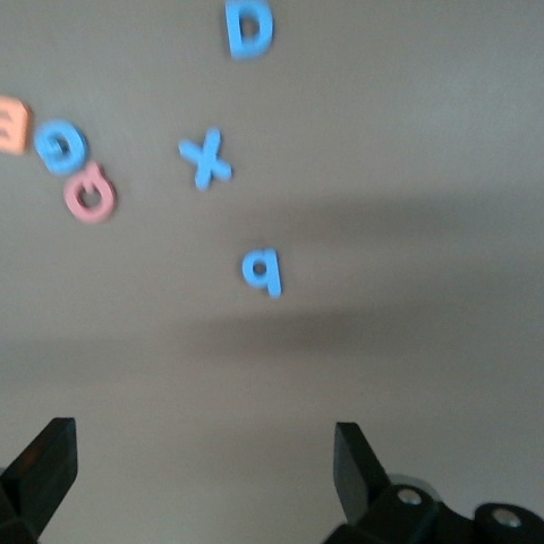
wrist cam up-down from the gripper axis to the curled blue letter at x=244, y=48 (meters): 0.197 up
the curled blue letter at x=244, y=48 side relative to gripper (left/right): right
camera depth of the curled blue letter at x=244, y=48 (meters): 0.277
